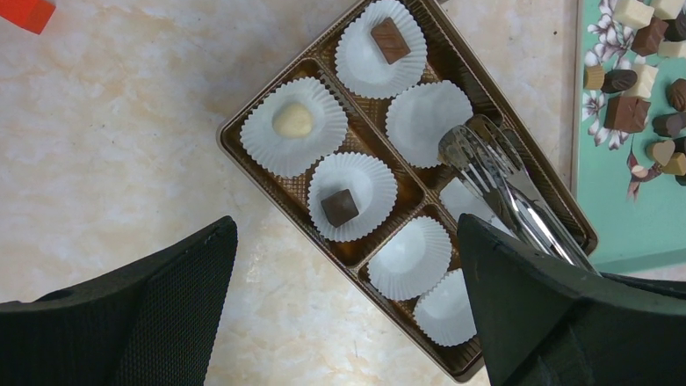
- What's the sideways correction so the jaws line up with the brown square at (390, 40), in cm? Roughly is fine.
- right: 4 centimetres
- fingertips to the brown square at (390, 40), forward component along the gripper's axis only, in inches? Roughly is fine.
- approx. 9 inches
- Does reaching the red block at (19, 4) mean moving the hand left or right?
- left
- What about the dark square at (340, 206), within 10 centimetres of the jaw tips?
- no
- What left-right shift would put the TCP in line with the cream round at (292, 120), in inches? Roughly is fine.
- left: 2 inches
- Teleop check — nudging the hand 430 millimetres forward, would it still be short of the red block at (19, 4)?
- no
